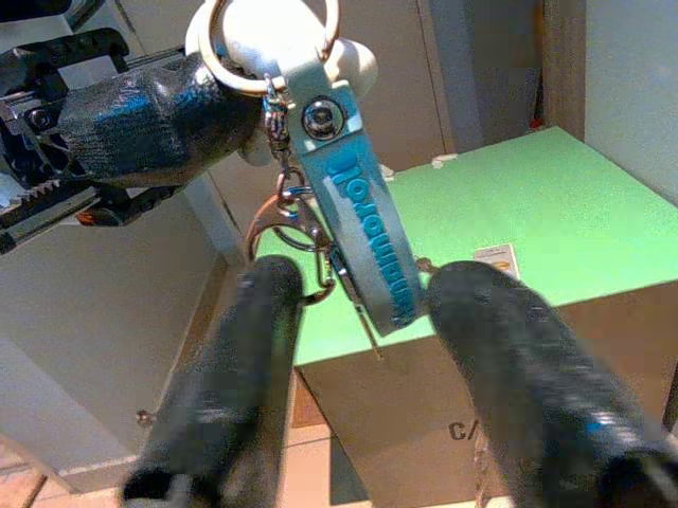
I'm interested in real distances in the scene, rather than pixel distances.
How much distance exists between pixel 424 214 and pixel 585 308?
0.289m

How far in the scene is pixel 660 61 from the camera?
0.505 meters

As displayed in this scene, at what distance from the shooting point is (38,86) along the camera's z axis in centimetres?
13.0

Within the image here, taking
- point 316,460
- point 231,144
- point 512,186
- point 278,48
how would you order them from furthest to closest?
point 316,460
point 512,186
point 231,144
point 278,48

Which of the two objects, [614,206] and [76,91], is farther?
[614,206]

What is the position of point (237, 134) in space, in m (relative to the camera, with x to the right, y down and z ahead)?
(-0.026, -0.029, 0.109)

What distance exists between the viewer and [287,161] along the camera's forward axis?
3.89 inches

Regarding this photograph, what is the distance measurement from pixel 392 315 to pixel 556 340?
46 millimetres

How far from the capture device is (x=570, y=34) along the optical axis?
2.833 feet

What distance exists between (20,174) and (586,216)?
2.022 feet

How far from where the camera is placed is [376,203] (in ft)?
0.319

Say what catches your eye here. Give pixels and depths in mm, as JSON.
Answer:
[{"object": "pale blue strap", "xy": [364, 229], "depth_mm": 99}]

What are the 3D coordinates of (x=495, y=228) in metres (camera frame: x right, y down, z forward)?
(0.224, -0.031, 0.613)

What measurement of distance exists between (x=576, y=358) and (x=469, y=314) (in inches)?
0.85

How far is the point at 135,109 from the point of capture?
10.7 centimetres

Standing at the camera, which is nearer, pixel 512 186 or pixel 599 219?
pixel 599 219

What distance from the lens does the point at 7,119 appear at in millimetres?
127

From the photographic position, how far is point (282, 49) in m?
0.087
